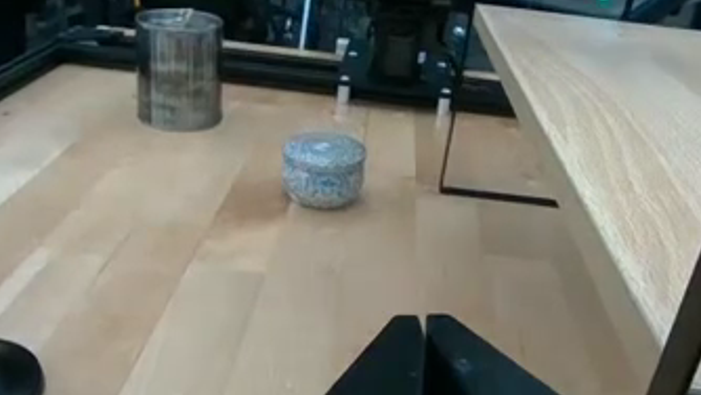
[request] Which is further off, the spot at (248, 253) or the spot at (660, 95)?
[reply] the spot at (248, 253)
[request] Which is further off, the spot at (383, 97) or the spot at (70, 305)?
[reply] the spot at (383, 97)
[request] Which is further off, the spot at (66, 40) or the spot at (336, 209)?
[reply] the spot at (66, 40)
